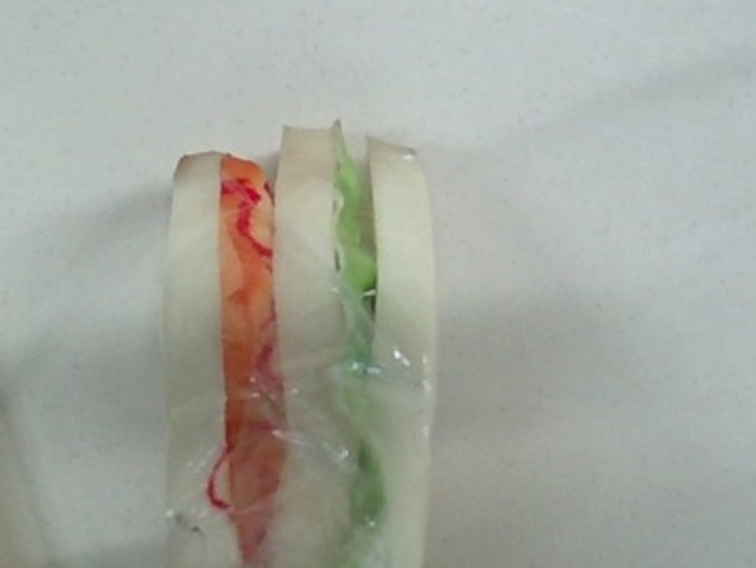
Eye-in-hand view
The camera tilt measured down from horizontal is 80 degrees.
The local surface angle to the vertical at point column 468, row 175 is 90 degrees.
